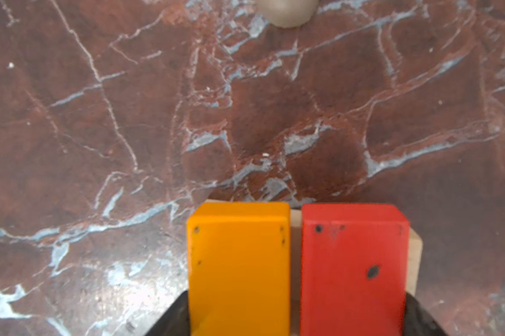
vertical error from the gripper axis to the red rectangular wood block located at column 352, row 281, wrist view - up 1.7 centimetres
jaw alignment to the orange rectangular wood block located at column 239, row 281 - left 1.3 centimetres and up 1.8 centimetres
the red rectangular wood block located at column 352, row 281 left or right of hand - right
